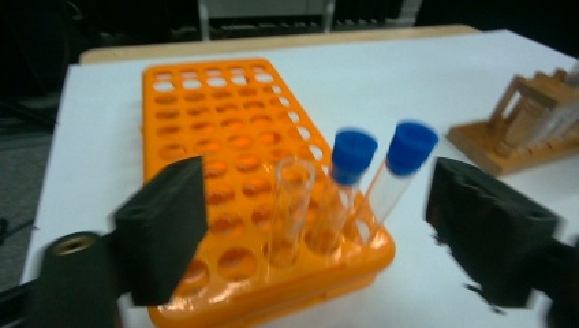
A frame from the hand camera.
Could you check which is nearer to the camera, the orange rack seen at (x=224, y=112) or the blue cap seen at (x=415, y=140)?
The blue cap
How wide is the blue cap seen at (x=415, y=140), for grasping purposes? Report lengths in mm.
14 millimeters
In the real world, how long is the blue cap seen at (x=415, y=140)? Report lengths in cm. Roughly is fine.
2 centimeters
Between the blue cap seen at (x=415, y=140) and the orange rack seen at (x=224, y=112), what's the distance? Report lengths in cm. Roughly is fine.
16 centimeters
